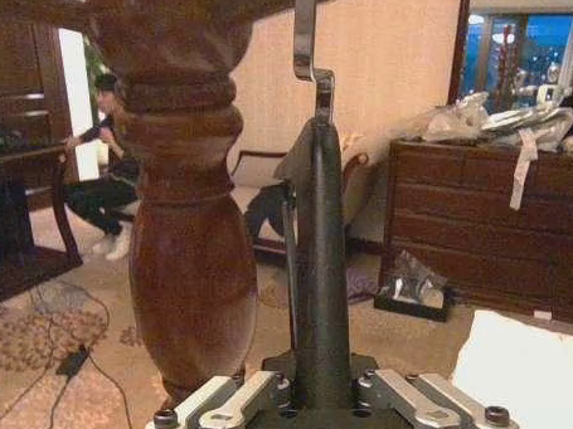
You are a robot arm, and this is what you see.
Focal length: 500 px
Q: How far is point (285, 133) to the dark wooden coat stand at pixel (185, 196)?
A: The distance is about 341.6 centimeters.
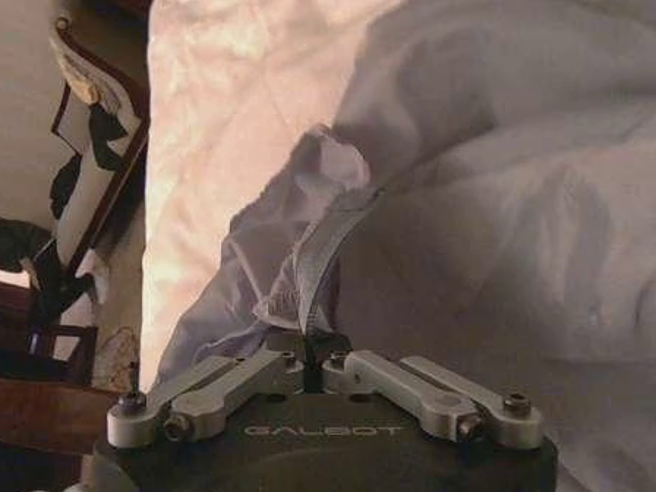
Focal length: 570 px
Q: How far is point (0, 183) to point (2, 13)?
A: The distance is about 134.6 centimeters.
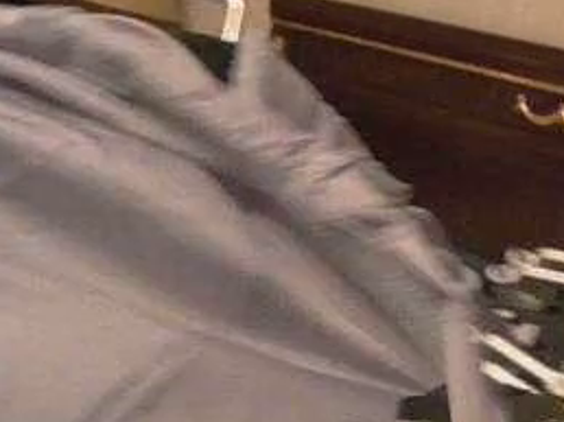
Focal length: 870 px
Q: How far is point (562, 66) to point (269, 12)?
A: The distance is about 90.3 centimeters.
